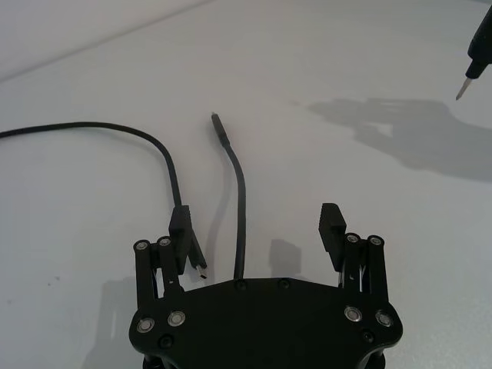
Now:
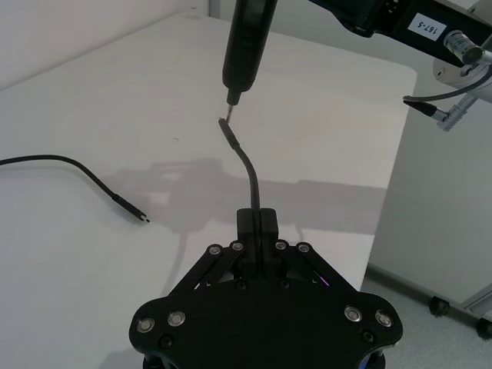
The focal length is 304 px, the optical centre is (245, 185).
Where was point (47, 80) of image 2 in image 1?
[156, 32]
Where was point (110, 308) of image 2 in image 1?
hidden
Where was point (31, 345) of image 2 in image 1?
[118, 323]
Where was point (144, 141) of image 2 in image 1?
[256, 99]
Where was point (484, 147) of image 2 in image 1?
out of view
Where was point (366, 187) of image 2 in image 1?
out of view
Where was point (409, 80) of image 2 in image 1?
out of view
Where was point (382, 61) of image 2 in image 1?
out of view
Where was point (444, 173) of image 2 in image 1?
out of view
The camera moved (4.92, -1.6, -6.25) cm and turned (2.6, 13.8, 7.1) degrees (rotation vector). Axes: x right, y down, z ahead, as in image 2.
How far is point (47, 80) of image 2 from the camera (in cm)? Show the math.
In image 1: (156, 32)
Lens distortion: small
With the camera's turn undone = (156, 32) rotated by (-2.6, -13.8, -7.1) degrees = (52, 50)
Shift in y = 50 - 80 = -30 px
Pixels from centre = 50 - 185 = -135 px
Depth = (focal length * move down - pixels from centre * move ahead) / shift = (304 * (-1.6) - (-135) * (-6.25)) / (-30) = (-486.4 - 843.75) / (-30) = -1330.15 / (-30) = 44.3 cm
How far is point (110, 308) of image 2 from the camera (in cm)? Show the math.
In image 1: hidden, so can't triangulate
Estimated depth ~ 22.4 cm
